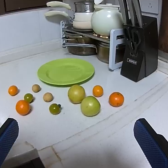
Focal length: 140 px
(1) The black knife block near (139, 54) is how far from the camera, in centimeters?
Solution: 44.8 cm
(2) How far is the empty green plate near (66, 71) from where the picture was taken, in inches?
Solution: 21.7 in
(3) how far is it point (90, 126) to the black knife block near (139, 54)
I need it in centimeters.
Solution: 29.3 cm
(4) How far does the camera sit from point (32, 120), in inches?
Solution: 13.2 in
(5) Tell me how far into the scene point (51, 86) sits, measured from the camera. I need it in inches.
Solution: 18.3 in
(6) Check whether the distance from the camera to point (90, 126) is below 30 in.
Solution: Yes
